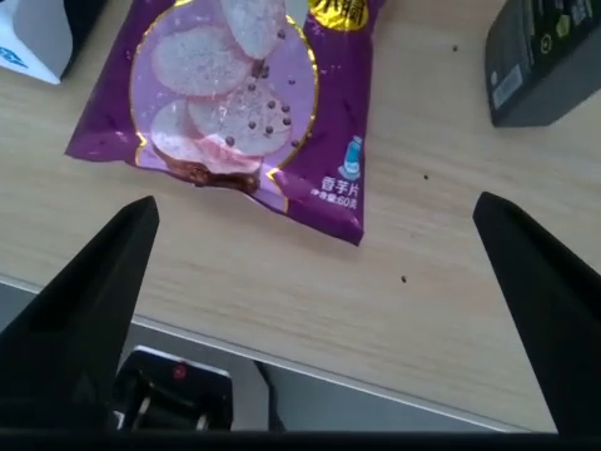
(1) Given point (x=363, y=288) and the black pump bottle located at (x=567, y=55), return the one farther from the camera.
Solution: Point (x=363, y=288), it's more distant.
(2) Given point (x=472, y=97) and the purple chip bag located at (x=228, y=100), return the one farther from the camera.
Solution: Point (x=472, y=97), it's more distant.
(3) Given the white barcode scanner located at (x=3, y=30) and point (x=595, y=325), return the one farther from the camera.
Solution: The white barcode scanner located at (x=3, y=30), it's more distant.
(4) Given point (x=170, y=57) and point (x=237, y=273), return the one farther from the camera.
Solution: Point (x=237, y=273), it's more distant.
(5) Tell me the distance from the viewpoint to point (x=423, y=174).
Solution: 0.25 m.
